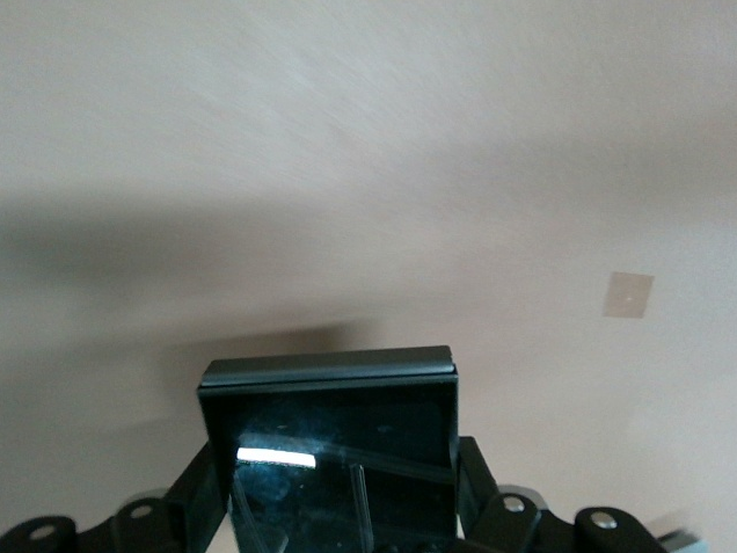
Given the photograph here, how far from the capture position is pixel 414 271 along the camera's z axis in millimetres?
187

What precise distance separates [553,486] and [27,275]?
0.259 metres

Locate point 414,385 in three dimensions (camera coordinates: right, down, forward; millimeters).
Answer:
(13, 31, 126)

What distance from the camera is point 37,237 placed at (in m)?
0.144

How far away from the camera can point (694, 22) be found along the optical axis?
201 millimetres

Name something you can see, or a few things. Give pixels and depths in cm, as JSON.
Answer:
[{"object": "small black phone", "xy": [333, 446], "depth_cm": 13.2}]

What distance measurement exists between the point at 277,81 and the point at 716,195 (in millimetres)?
225

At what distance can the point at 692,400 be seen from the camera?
26.1cm

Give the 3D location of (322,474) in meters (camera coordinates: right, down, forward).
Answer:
(-0.014, 0.060, 0.135)

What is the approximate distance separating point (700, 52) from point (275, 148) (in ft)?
0.656

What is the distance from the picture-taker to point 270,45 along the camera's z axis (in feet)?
0.497

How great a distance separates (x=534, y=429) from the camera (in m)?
0.227

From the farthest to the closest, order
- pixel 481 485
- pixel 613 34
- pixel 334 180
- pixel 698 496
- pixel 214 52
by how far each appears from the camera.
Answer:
pixel 698 496 → pixel 613 34 → pixel 334 180 → pixel 214 52 → pixel 481 485

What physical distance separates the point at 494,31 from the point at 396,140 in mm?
57

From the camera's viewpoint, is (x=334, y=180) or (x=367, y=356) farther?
(x=334, y=180)

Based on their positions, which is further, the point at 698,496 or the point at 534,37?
the point at 698,496

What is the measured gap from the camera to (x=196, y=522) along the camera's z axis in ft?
0.402

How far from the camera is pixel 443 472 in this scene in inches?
5.32
